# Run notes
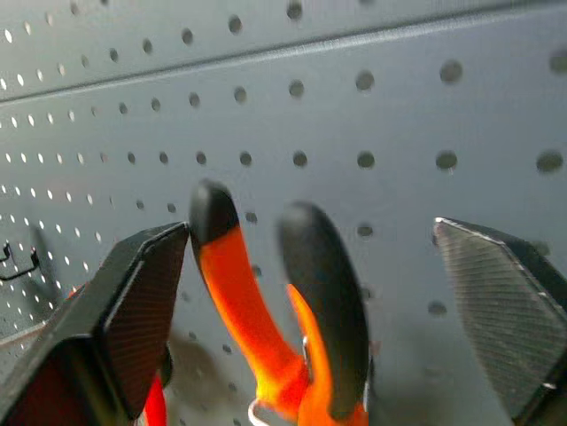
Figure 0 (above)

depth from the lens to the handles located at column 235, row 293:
9.8 centimeters
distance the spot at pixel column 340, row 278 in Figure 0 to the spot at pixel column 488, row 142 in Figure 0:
7.5 centimeters
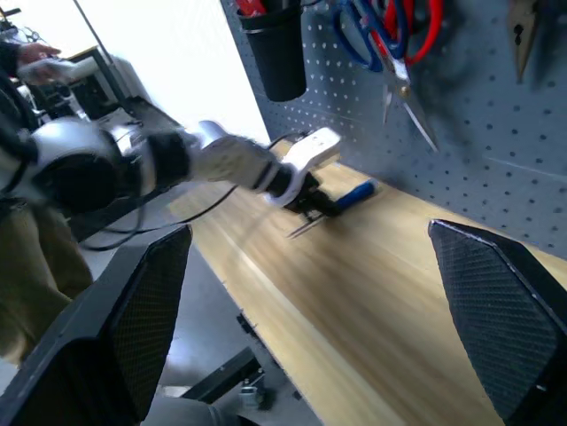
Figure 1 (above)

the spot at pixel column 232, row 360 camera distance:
96.8 centimeters
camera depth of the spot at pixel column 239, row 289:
47.2 centimeters
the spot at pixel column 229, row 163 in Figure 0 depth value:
17.1 centimeters
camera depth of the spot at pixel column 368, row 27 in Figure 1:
34.7 centimeters
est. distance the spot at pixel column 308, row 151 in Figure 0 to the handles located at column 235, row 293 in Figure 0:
7.3 centimeters
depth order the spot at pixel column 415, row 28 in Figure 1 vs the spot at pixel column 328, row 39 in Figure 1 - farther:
the spot at pixel column 328, row 39 in Figure 1
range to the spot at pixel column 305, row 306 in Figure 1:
41.8 centimeters
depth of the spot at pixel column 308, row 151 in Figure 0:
14.7 centimeters
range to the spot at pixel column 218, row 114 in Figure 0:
16.6 centimeters
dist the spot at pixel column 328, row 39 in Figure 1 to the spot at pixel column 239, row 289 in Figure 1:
36.3 centimeters
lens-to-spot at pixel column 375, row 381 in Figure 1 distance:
32.5 centimeters
